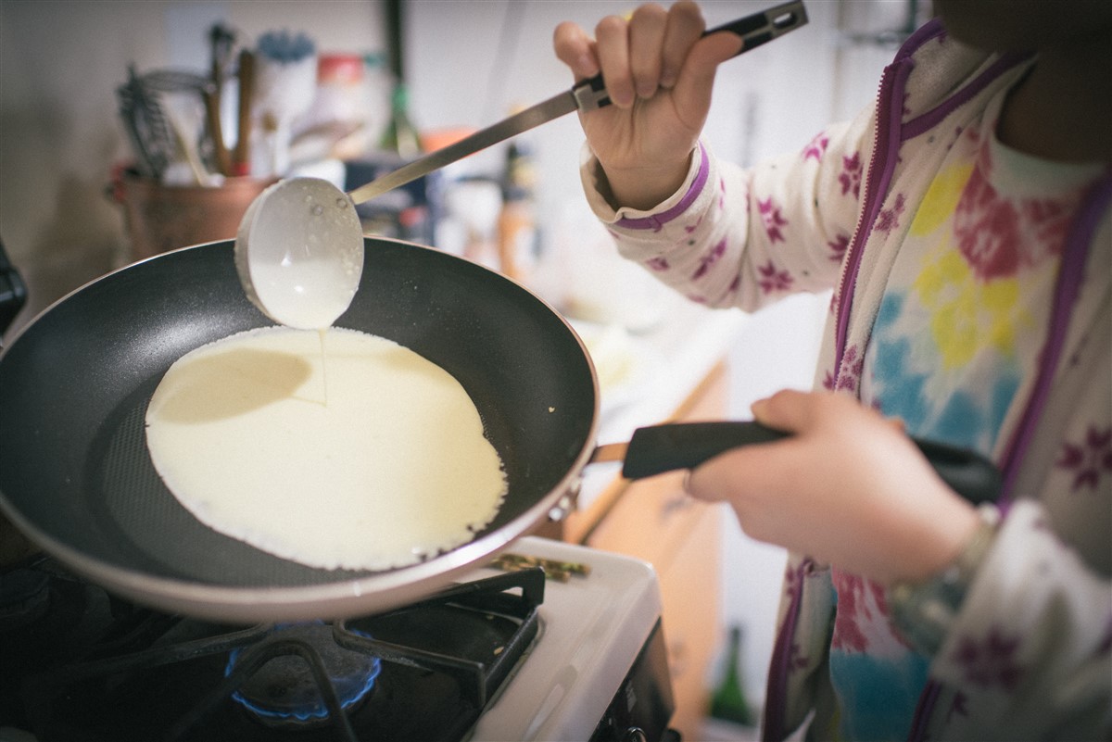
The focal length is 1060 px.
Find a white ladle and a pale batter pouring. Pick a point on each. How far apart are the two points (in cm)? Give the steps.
White ladle: pixel (300, 252), depth ≈ 57.2 cm
Pale batter pouring: pixel (323, 451), depth ≈ 54.3 cm
Difference in the image plane ≈ 10.7 cm
Depth difference = 57.2 − 54.3 = 2.9 cm
Distance = √(difference in the image plane² + depth difference²) = √(10.7² + 2.9²) = 11.1 cm
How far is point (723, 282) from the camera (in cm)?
64.6
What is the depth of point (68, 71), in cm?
74.4
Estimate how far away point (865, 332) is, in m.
0.52
